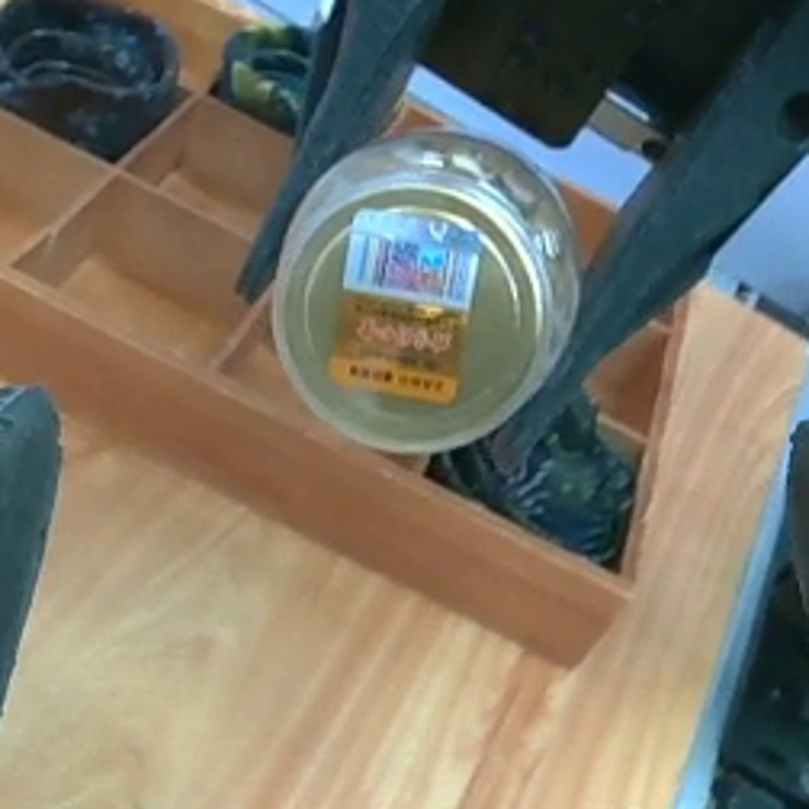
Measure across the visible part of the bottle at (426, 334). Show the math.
Physical size ≈ 4.9 cm
Edge pixels: (426, 130), (426, 451)
Size in the image = 451 - 130 = 321 px
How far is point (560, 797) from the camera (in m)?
0.437
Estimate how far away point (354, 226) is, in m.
0.174
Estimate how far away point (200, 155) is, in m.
0.603
